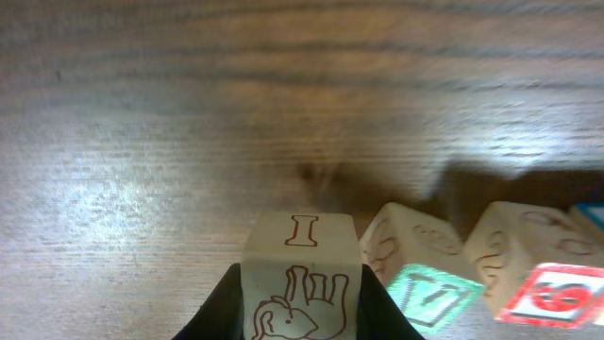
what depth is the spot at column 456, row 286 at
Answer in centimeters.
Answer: 9.4
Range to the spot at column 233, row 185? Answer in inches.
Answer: 4.6
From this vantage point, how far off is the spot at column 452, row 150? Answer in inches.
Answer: 4.1
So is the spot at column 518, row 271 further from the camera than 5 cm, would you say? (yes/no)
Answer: Yes.
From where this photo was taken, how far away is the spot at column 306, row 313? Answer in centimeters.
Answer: 8.3
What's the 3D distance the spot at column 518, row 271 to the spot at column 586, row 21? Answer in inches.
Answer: 3.1
